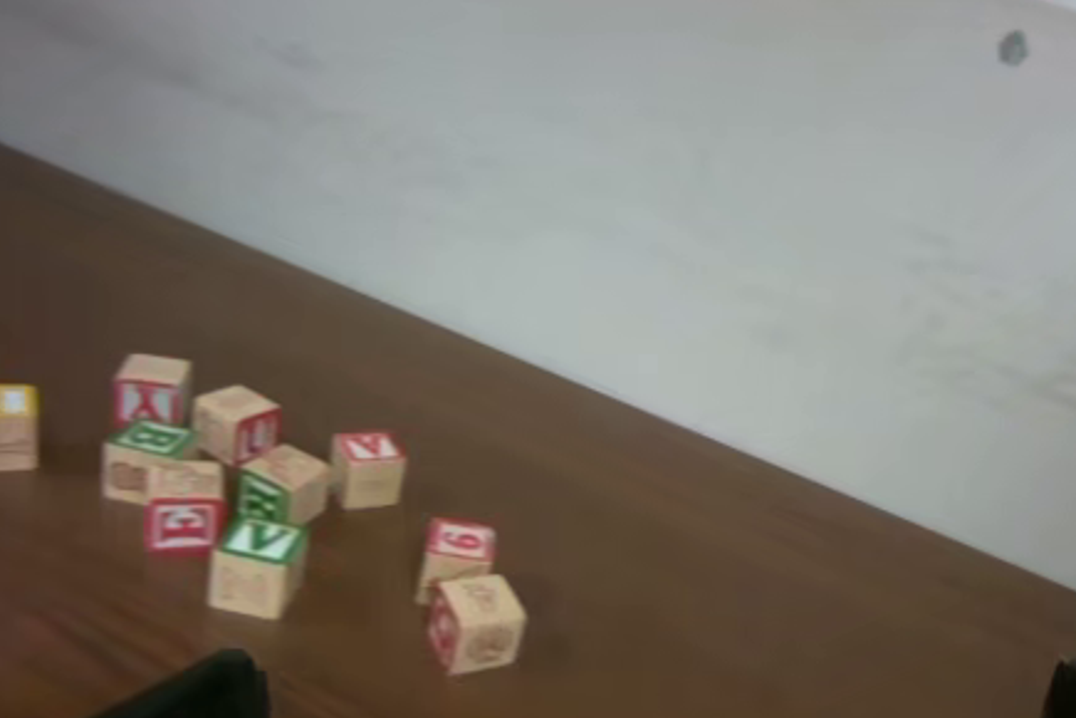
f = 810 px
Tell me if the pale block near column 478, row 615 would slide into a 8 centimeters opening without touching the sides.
yep
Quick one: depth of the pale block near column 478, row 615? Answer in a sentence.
The estimated depth of the pale block near column 478, row 615 from the camera is 348 millimeters.
